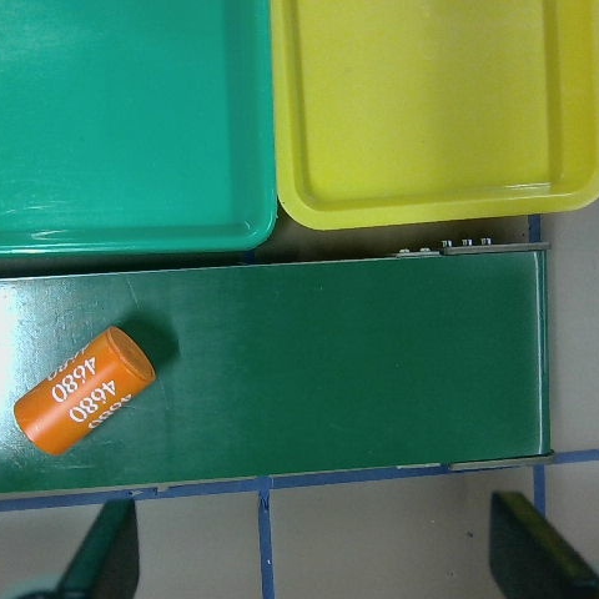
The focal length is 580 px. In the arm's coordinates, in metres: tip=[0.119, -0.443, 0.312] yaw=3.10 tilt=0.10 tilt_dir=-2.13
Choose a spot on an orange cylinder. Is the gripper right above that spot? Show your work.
Orange cylinder: pixel (110, 371)
Spot straight below the gripper: (267, 375)
Offset right in the picture ≈ -0.102 m
Offset up in the picture ≈ 0.011 m
Picture right, in the arm's axes = (cos(yaw), sin(yaw)) = (cos(3.10), sin(3.10)) = (-0.999, 0.042)
Picture up, in the arm's axes = (-sin(yaw), cos(yaw)) = (-0.042, -0.999)
Move = offset right × picture right + offset up × picture up = -0.102 × (-0.999, 0.042) + 0.011 × (-0.042, -0.999) = (0.101, -0.015) m
Goal = tip + move = (0.119, -0.443) + (0.101, -0.015) = (0.220, -0.458) m
Length of the move = √(0.101² + (-0.015)²) = 0.102 m
Lined up (within 0.02 m)? 0.102 ≥ 0.02, so no
